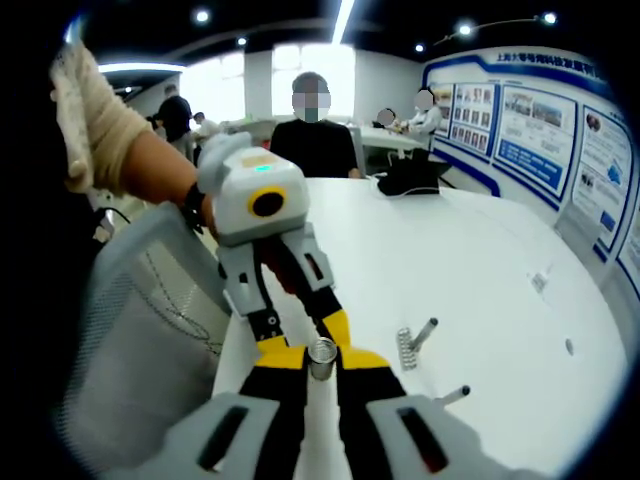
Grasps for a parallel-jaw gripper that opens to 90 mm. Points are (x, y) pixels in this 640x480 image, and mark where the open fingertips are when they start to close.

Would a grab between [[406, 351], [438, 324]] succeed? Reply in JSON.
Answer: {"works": true}

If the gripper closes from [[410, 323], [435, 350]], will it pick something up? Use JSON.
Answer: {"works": true}

